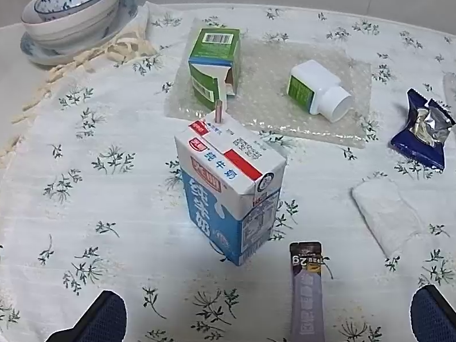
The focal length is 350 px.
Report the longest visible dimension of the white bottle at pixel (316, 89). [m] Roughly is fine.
0.08 metres
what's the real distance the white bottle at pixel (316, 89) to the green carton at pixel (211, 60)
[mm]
115 millimetres
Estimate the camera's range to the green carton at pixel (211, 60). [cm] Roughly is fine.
35 centimetres
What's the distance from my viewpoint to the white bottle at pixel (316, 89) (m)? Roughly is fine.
0.36 metres
